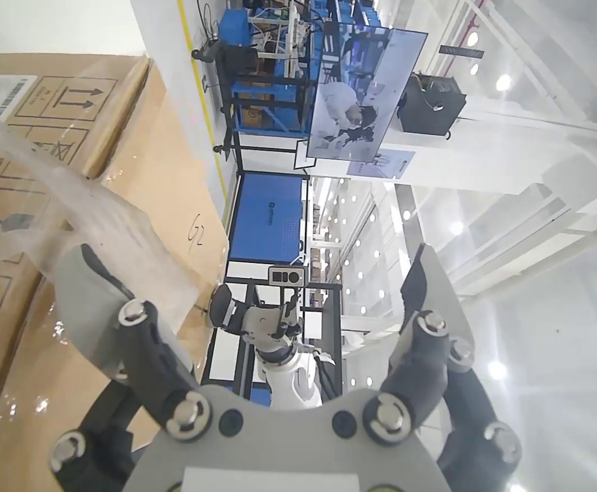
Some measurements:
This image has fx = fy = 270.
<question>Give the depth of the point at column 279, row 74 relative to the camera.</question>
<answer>Depth: 105.7 inches.</answer>
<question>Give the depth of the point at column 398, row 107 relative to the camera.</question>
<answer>Depth: 132.9 inches.</answer>
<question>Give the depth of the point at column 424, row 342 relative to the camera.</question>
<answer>Depth: 2.9 inches.</answer>
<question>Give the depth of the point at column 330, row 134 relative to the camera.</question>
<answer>Depth: 113.5 inches.</answer>
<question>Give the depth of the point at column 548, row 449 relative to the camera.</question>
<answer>Depth: 122.7 inches.</answer>
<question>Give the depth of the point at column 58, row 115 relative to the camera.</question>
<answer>Depth: 4.9 inches.</answer>
